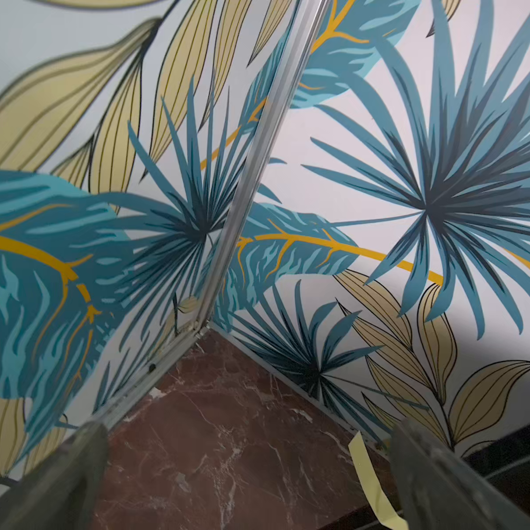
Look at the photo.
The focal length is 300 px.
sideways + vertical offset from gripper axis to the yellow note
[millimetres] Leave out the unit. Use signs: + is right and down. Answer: (94, 154)
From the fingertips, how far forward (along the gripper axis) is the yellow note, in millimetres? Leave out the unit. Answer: 56
